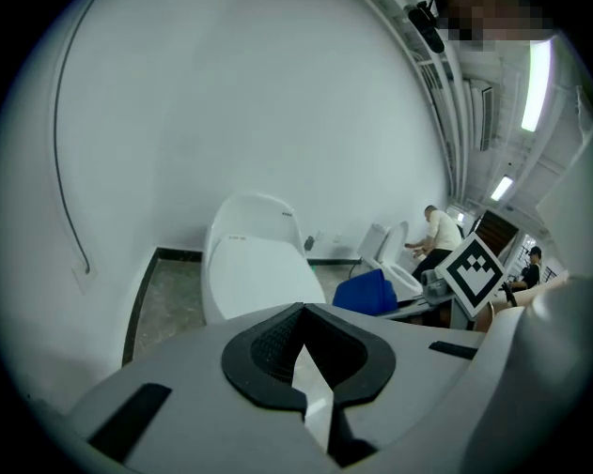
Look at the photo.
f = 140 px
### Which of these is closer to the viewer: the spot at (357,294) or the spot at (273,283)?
spot at (357,294)

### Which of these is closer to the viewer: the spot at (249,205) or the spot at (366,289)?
spot at (366,289)

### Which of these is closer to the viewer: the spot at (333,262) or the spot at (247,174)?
spot at (247,174)

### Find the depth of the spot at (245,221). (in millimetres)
577

